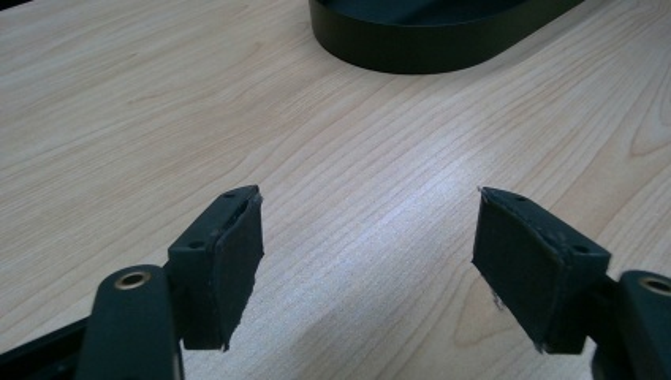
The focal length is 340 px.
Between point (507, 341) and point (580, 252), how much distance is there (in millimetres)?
66

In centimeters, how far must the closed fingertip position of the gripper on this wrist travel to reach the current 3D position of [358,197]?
4.7

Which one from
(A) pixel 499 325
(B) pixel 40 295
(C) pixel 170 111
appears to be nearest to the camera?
(A) pixel 499 325

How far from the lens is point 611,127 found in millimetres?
173

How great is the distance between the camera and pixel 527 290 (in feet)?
0.253

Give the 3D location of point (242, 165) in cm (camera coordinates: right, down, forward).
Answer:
(-4.7, -1.2, 17.8)

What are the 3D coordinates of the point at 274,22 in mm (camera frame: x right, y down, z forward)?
(-47, -131, 268)

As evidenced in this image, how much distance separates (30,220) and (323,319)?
154 mm

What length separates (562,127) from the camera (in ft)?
0.576

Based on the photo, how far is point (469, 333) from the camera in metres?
0.120

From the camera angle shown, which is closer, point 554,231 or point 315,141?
point 554,231

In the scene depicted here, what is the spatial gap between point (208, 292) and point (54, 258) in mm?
131

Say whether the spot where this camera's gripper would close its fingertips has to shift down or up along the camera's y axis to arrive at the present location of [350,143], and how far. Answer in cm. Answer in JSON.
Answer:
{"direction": "up", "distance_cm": 3.1}

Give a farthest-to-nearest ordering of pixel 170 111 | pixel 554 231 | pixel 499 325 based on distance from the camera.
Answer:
pixel 170 111, pixel 499 325, pixel 554 231

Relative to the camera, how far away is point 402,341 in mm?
120

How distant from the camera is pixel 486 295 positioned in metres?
0.127

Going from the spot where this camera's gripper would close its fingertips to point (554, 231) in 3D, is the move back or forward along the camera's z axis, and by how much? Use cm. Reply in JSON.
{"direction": "back", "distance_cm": 3.9}

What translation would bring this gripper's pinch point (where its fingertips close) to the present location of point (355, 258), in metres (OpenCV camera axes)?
(-0.002, 0.022, 0.028)

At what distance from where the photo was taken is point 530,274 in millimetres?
76

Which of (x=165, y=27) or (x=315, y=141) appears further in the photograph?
(x=165, y=27)

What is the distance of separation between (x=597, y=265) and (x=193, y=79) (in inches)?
9.27

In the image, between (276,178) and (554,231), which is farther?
(276,178)

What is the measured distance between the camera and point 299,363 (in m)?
0.119

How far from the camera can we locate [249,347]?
12.3 cm

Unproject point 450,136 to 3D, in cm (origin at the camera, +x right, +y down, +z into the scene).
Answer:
(6.1, -2.7, 17.8)

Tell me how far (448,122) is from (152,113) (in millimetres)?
177
